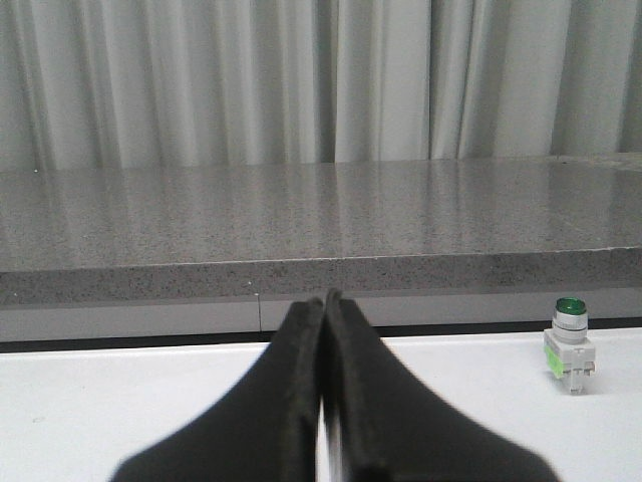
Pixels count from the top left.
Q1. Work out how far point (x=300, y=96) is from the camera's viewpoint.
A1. Around 1098 mm.

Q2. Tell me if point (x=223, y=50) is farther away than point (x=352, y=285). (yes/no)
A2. Yes.

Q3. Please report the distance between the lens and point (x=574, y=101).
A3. Around 1171 mm.

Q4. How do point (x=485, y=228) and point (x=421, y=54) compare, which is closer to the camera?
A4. Point (x=485, y=228).

